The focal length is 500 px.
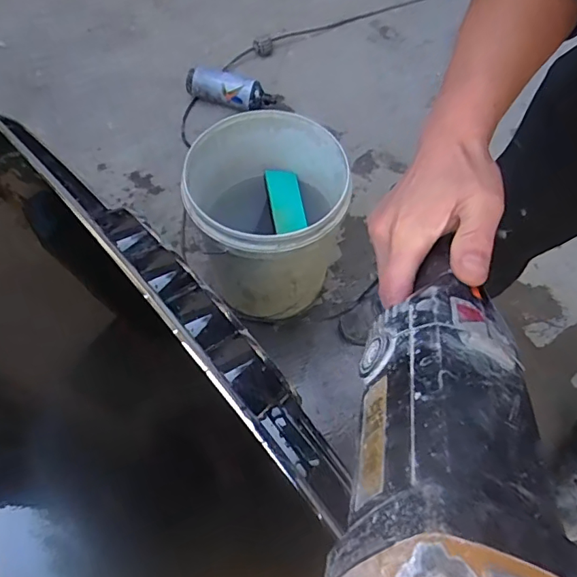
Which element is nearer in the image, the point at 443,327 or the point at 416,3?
the point at 443,327

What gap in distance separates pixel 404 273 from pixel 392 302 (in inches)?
0.87

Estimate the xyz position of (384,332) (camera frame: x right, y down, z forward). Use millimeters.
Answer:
(54, 25, 282)

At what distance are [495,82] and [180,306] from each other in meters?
0.321

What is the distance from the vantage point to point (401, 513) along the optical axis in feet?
0.601

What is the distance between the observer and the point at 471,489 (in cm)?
18.7

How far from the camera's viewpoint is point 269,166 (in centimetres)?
116.3

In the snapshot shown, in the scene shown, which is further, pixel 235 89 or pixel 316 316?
pixel 235 89

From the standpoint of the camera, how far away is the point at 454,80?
38.8 centimetres

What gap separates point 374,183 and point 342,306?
44.9 centimetres

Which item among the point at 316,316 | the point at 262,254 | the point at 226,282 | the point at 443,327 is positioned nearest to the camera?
the point at 443,327

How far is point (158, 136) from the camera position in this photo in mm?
1579

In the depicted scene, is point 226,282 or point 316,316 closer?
point 226,282

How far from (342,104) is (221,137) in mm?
824

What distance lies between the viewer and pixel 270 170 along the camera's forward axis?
1.158 metres

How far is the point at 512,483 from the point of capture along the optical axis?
196 millimetres

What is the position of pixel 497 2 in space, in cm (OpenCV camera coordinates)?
(16.3, -22.3, 39.3)

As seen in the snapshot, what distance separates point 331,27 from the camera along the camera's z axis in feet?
6.616

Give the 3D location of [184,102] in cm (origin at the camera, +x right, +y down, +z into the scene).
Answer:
(-34.0, -60.7, 164.4)

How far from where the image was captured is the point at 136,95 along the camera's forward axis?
67.24 inches

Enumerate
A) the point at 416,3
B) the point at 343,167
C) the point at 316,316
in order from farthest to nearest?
the point at 416,3
the point at 316,316
the point at 343,167

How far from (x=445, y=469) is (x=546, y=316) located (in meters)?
1.297

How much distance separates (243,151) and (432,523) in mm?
1018
